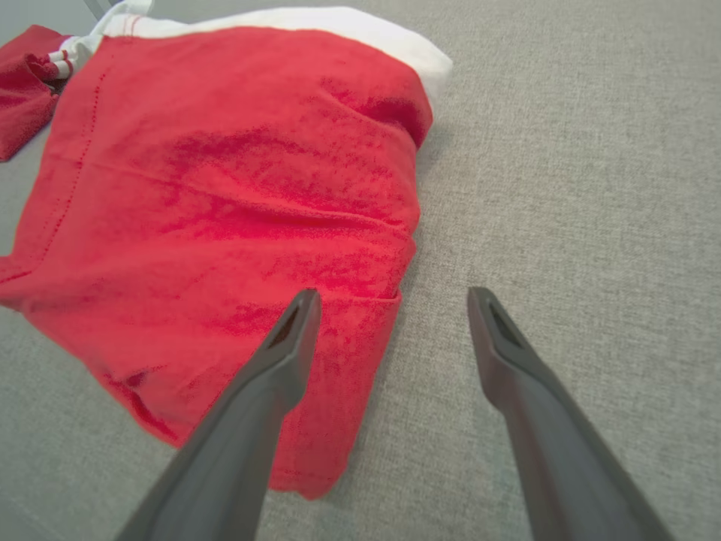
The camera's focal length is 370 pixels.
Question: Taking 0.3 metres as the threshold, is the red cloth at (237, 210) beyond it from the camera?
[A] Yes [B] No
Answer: [B] No

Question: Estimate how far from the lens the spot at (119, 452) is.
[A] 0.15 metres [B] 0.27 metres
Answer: [A] 0.15 metres

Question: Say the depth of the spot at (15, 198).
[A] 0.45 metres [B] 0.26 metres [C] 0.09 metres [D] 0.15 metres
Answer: [B] 0.26 metres

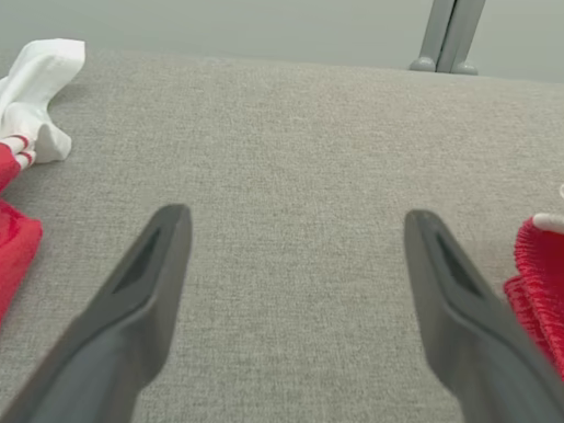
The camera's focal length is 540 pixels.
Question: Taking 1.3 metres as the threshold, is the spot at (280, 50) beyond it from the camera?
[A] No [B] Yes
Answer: [A] No

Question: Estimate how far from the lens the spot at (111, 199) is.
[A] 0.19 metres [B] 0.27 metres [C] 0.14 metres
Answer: [B] 0.27 metres

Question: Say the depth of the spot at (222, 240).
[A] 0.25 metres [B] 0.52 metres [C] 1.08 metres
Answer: [A] 0.25 metres

